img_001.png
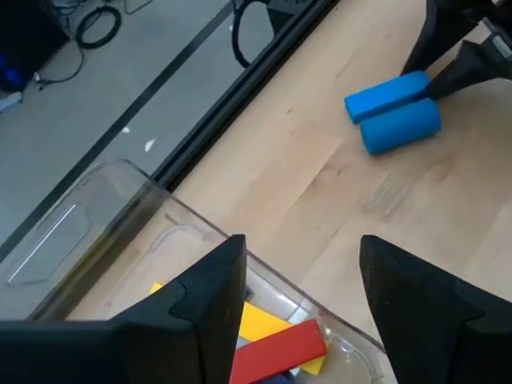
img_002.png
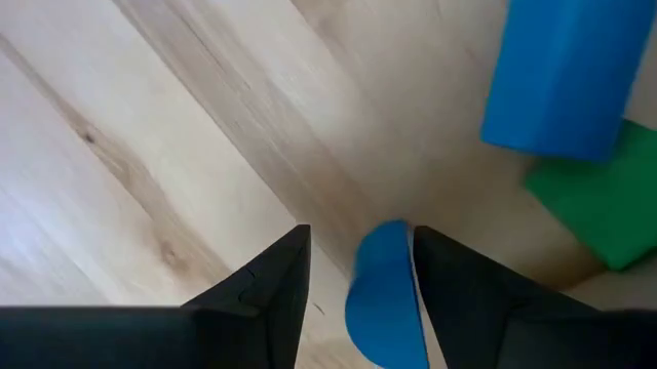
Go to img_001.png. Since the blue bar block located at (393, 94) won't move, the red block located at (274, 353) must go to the right in the image to meet it.
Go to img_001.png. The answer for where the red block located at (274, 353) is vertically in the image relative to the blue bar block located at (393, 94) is down.
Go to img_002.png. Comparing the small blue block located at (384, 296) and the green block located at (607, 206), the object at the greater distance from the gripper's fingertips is the green block.
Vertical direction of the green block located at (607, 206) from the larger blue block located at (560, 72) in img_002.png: down
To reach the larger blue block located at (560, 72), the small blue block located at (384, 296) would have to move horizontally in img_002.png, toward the right.
